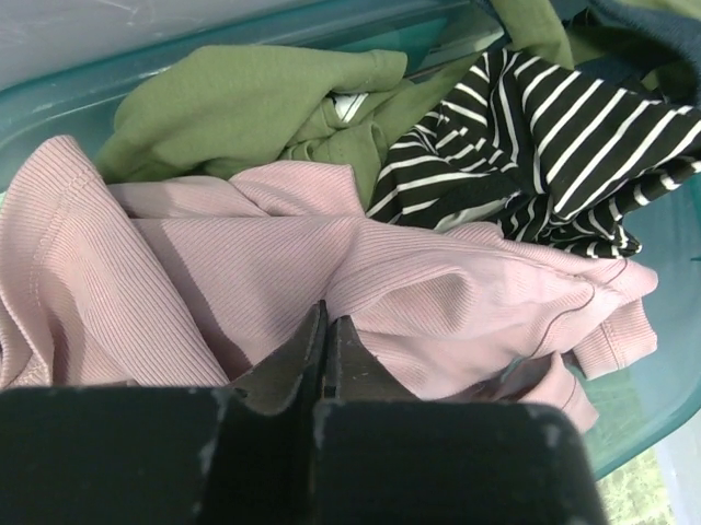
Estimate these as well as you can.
What's the distance to the spot at (640, 340) from the camera position in millimetres? No need to be exact. Use a full sentence.
In this image, the depth of the spot at (640, 340) is roughly 230 millimetres.

What's the distance to the spot at (392, 124) from the camera position in millimetres? No need to be exact. Use a full sentence.
In this image, the depth of the spot at (392, 124) is roughly 186 millimetres.

What's the distance to the spot at (168, 165) from the camera position in millimetres? No need to be exact. Use a full sentence.
In this image, the depth of the spot at (168, 165) is roughly 173 millimetres.

What's the distance to the spot at (214, 503) from the camera position in millimetres? No need to be exact. Use a full sentence.
In this image, the depth of the spot at (214, 503) is roughly 35 millimetres.

